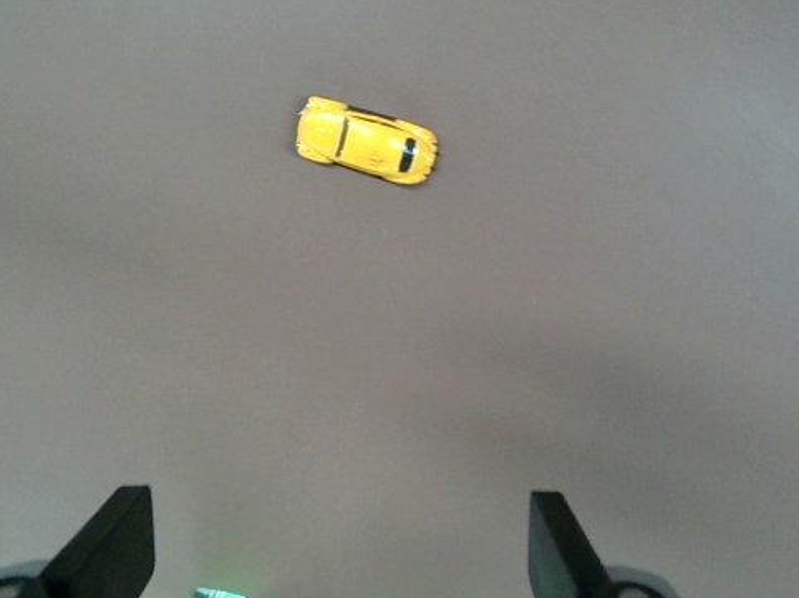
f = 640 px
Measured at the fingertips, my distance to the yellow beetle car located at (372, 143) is 345 millimetres.
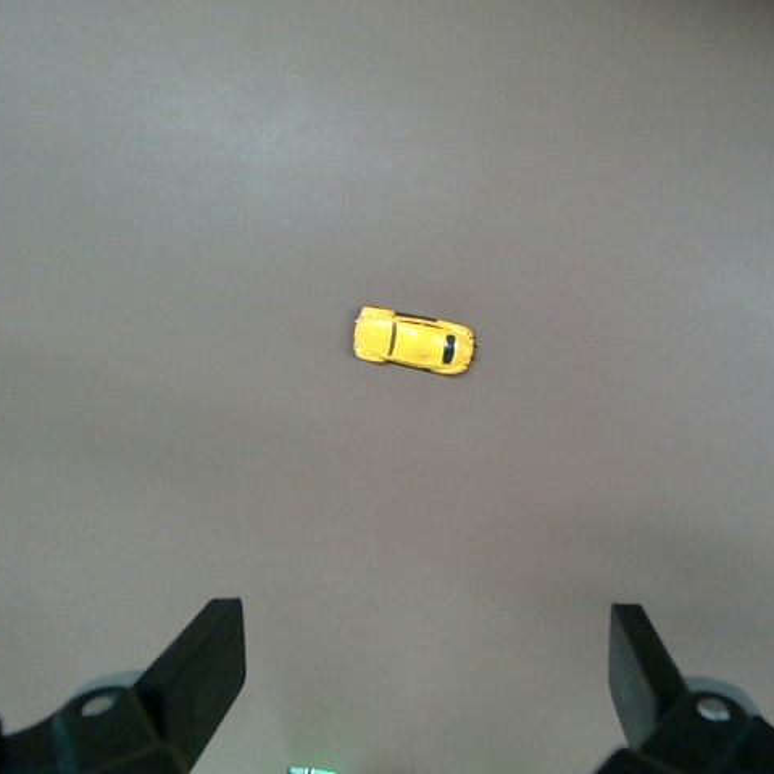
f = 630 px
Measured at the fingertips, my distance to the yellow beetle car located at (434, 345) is 395 millimetres.
